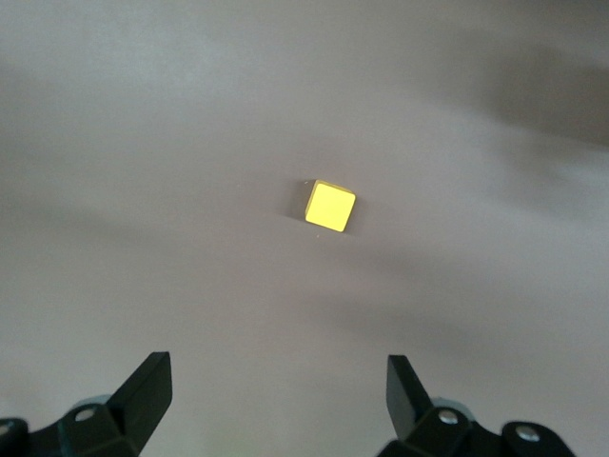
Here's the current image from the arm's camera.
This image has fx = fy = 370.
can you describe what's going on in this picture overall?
a small yellow block sits by itself on a plain grey surface, with soft shadows around it. two black gripper fingers with metal screws poke in from the bottom corners. nothing is being held right now.

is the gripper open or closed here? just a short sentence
the gripper is open, with its two fingers spread well apart.

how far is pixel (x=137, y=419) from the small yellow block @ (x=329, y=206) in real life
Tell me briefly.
Looks like 35.9 centimeters.

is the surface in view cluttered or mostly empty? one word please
empty

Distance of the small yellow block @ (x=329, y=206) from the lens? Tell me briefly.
That's 45.7 centimeters.

